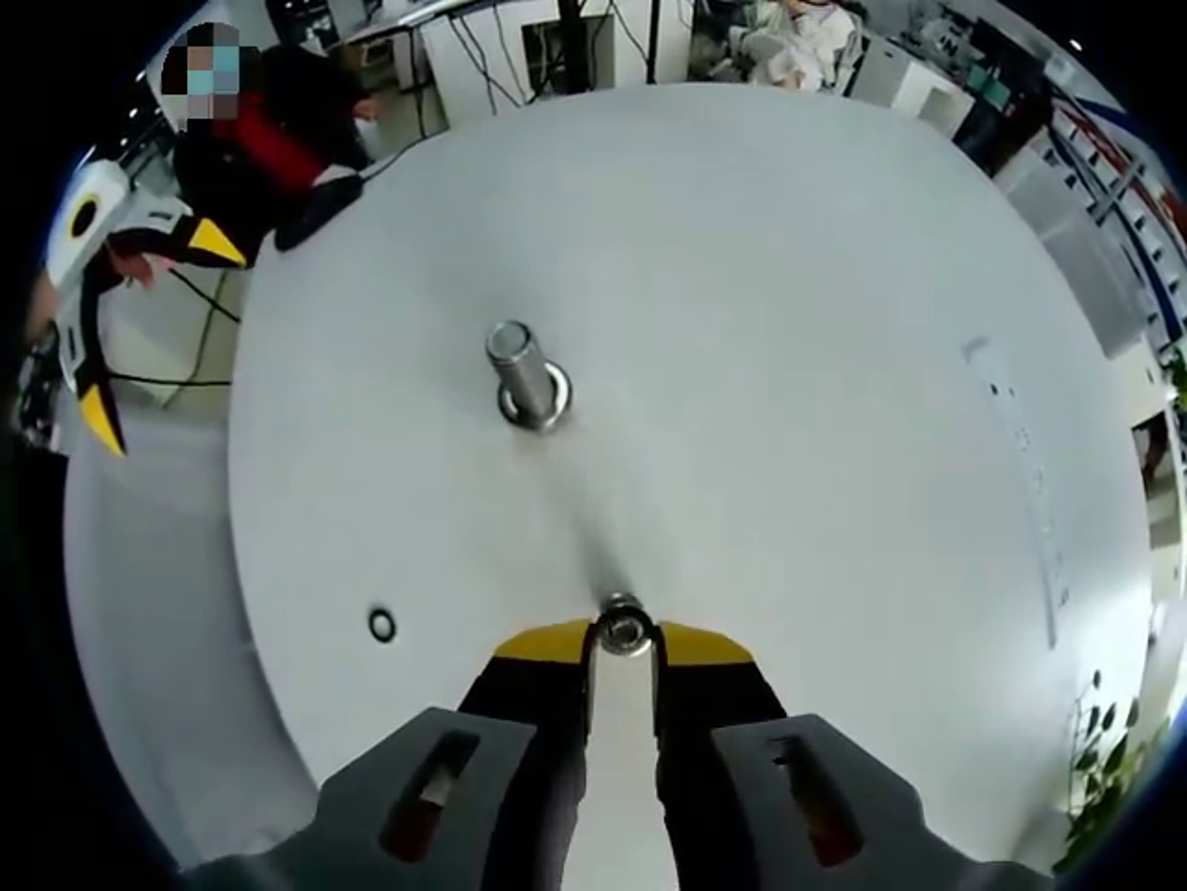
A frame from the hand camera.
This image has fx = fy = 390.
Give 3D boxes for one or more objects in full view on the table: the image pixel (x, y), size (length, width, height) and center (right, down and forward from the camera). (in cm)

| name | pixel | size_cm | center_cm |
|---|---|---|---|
| metal bolt | [535, 394] | [3.3, 2.5, 6.7] | [-2.7, -2.5, 16.9] |

